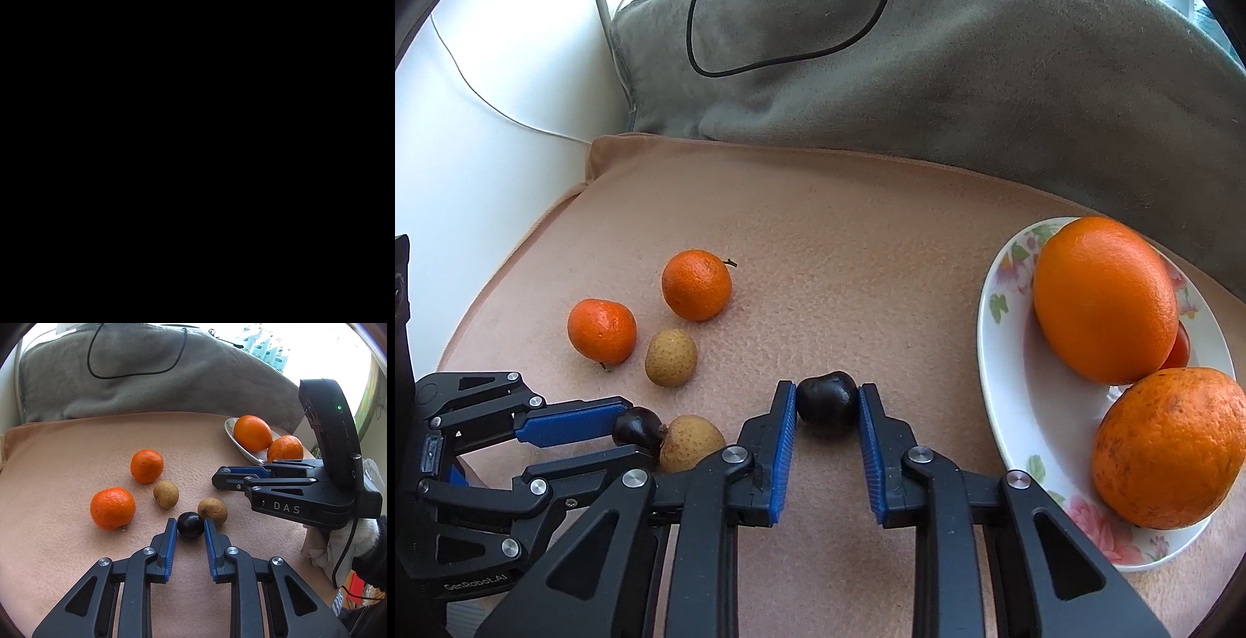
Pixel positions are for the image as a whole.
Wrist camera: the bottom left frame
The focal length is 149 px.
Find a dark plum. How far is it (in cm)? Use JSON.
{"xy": [190, 525], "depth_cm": 11.6}
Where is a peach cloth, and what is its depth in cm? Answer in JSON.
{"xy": [206, 437], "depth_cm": 25.6}
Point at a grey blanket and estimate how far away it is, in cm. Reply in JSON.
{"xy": [145, 383], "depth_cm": 20.4}
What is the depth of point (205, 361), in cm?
20.1
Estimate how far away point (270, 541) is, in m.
0.138
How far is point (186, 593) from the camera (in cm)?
9.2
